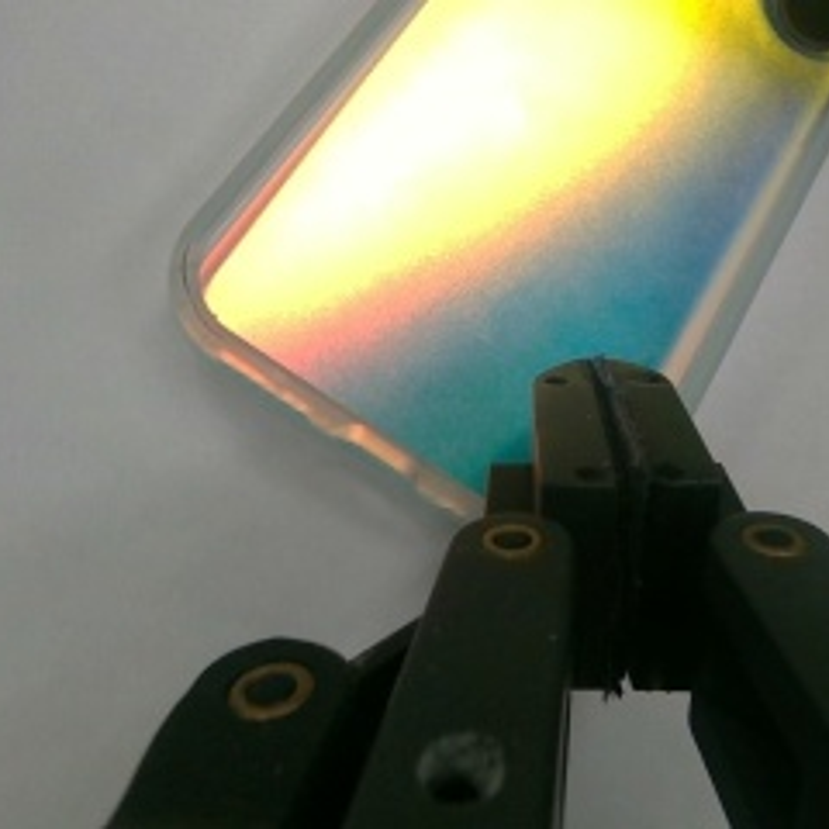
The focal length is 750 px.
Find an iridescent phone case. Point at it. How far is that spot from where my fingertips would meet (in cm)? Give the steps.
Where the fingertips would meet: pixel (585, 428), depth ≈ 11.2 cm
Iridescent phone case: pixel (506, 208), depth ≈ 12.5 cm
Ahead = object depth − fingertip depth = 12.5 − 11.2 = 1.3 cm
Right of the fingertips ≈ -1.2 cm
Down from the fingertips ≈ -3.6 cm
Distance = √(ahead² + right² + down²) = √(1.3² + (-1.2)² + (-3.6)²) = 4.0 cm
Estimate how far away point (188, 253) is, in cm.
10.8
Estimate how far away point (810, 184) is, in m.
0.15
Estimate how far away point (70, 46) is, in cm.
11.0
